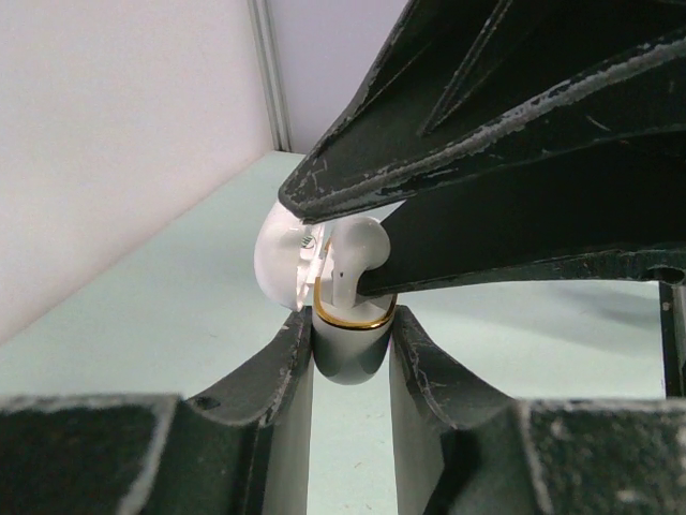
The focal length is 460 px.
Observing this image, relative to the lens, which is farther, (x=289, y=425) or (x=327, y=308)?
(x=327, y=308)

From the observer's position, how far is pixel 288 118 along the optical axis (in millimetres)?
985

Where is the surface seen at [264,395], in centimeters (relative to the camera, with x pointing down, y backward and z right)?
(2.4, -8.0, -1.3)

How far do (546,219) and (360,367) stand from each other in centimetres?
6.2

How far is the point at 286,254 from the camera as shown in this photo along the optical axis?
0.383ft

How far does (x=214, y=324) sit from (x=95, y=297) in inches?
7.27

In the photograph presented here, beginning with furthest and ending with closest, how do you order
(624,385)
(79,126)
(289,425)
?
1. (79,126)
2. (624,385)
3. (289,425)

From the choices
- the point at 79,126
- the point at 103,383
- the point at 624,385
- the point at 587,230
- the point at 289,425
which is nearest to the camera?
the point at 289,425

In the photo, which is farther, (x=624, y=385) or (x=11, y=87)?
(x=11, y=87)

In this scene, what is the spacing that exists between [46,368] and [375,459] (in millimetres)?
385

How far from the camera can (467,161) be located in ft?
0.284

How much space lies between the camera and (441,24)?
106mm

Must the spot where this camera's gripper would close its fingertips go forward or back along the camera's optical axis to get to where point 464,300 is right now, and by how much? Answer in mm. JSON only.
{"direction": "forward", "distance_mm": 407}

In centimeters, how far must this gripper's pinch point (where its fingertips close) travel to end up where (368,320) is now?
3.1

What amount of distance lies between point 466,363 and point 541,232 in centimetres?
40.3

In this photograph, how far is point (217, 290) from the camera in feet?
2.015

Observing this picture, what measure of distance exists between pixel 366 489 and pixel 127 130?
580 millimetres

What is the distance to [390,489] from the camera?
1.246 ft

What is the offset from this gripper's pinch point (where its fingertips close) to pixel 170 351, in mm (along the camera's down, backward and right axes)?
(88, -383, -200)

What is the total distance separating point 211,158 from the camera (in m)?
0.837

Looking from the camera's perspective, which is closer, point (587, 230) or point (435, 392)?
point (435, 392)

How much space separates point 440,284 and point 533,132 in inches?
1.86

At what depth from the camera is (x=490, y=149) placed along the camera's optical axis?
0.084 m

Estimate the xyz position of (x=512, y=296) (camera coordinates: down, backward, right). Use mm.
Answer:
(48, -555, 208)

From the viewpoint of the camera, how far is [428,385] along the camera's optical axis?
84 mm

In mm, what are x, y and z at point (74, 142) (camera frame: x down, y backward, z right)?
(-149, -608, -347)

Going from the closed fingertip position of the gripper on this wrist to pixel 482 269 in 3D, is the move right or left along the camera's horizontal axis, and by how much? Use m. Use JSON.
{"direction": "right", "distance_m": 0.029}
